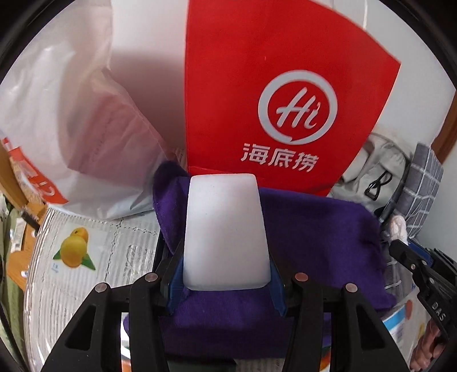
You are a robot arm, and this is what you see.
Which way should the purple towel seen at (320, 237) slide to get closer to the centre of the photo, right or left?
left
Which way should the purple towel seen at (320, 237) slide to reach the nearer side edge of the photo, left or right?
right
